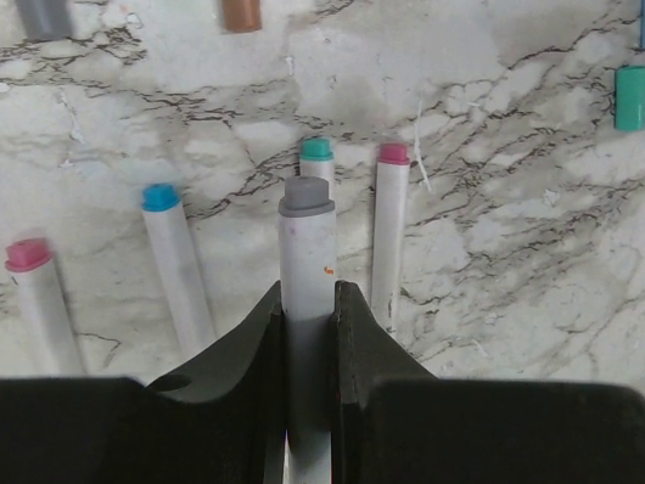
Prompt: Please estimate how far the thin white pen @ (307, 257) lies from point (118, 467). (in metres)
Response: I'd say 0.072 m.

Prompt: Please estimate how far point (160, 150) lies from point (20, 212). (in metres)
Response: I'd say 0.048 m.

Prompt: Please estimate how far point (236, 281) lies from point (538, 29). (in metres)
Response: I'd say 0.168 m.

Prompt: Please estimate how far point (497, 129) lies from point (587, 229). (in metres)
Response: I'd say 0.087 m.

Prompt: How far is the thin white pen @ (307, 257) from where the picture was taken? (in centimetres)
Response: Roughly 10.4 cm.

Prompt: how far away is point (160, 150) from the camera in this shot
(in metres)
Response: It's roughly 0.164 m from the lens.

